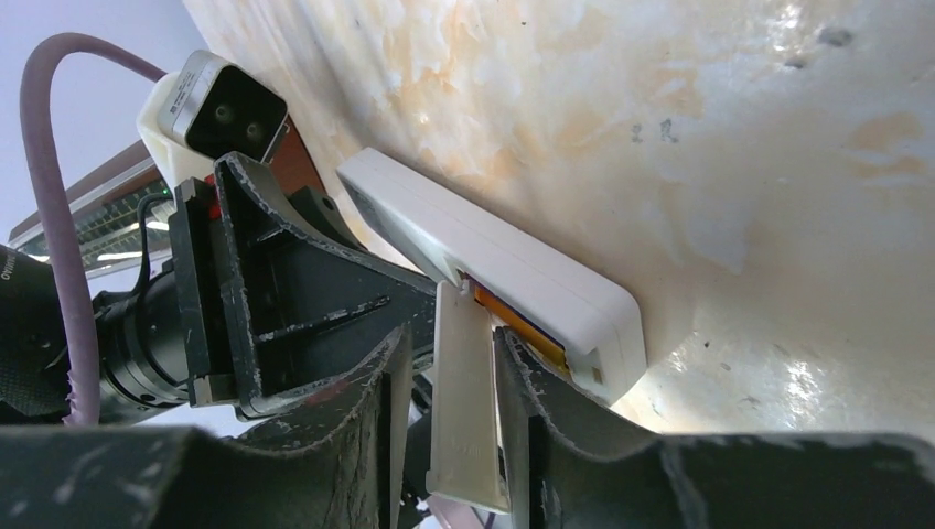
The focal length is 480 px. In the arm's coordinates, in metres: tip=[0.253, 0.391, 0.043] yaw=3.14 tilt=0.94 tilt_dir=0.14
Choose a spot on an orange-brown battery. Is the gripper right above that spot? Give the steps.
Orange-brown battery: at (517, 319)
Spot straight below the gripper: (466, 326)
Error right in the image ≈ 0.014 m
Error up in the image ≈ 0.019 m
Image right, in the arm's axes = (cos(yaw), sin(yaw)) = (cos(3.14), sin(3.14)) = (-1.000, 0.002)
Image up, in the arm's axes = (-sin(yaw), cos(yaw)) = (-0.002, -1.000)
Move = error right × image right + error up × image up = 0.014 × (-1.000, 0.002) + 0.019 × (-0.002, -1.000) = (-0.014, -0.019) m
Goal = tip + move = (0.253, 0.391) + (-0.014, -0.019) = (0.239, 0.372) m
Length of the move = √((-0.014)² + (-0.019)²) = 0.024 m
Lined up (within 0.02 m)? 0.024 ≥ 0.02, so no
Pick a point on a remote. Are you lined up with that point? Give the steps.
Remote: at (496, 259)
Spot straight below the gripper: (466, 326)
Error right in the image ≈ -0.002 m
Error up in the image ≈ 0.025 m
Image right, in the arm's axes = (cos(yaw), sin(yaw)) = (cos(3.14), sin(3.14)) = (-1.000, 0.002)
Image up, in the arm's axes = (-sin(yaw), cos(yaw)) = (-0.002, -1.000)
Move = error right × image right + error up × image up = -0.002 × (-1.000, 0.002) + 0.025 × (-0.002, -1.000) = (0.002, -0.025) m
Goal = tip + move = (0.253, 0.391) + (0.002, -0.025) = (0.255, 0.366) m
Length of the move = √(0.002² + (-0.025)²) = 0.025 m
Lined up (within 0.02 m)? 0.025 ≥ 0.02, so no
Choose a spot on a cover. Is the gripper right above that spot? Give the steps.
Cover: at (464, 419)
Spot straight below the gripper: (466, 326)
Error right in the image ≈ 0.024 m
Error up in the image ≈ 0.005 m, after correcting for the viewing angle (in raw pixels, the point is below the landing spot)
Image right, in the arm's axes = (cos(yaw), sin(yaw)) = (cos(3.14), sin(3.14)) = (-1.000, 0.002)
Image up, in the arm's axes = (-sin(yaw), cos(yaw)) = (-0.002, -1.000)
Move = error right × image right + error up × image up = 0.024 × (-1.000, 0.002) + 0.005 × (-0.002, -1.000) = (-0.024, -0.005) m
Goal = tip + move = (0.253, 0.391) + (-0.024, -0.005) = (0.229, 0.386) m
Length of the move = √((-0.024)² + (-0.005)²) = 0.025 m
Lined up (within 0.02 m)? 0.025 ≥ 0.02, so no
